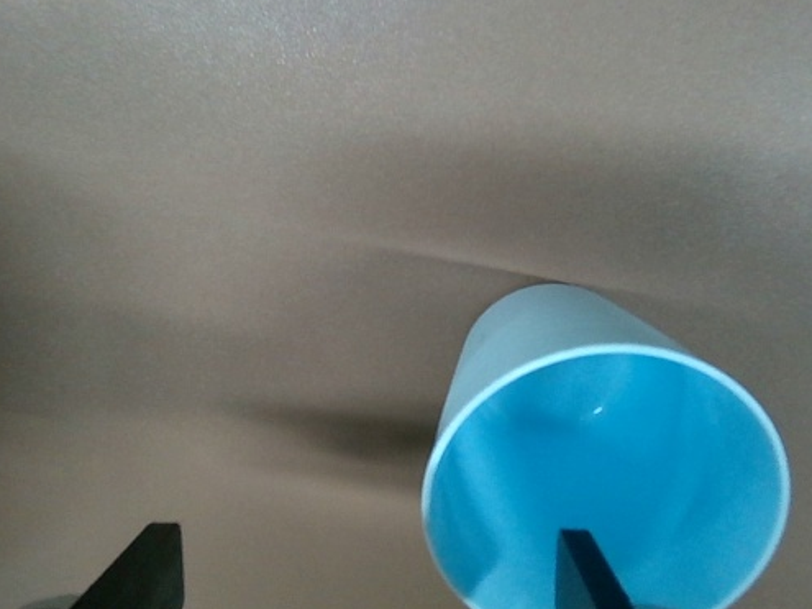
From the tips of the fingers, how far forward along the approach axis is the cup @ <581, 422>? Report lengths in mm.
Around 54 mm
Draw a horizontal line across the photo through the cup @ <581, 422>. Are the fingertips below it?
Yes
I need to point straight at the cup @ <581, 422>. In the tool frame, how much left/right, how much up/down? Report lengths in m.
Right 0.068 m, up 0.023 m
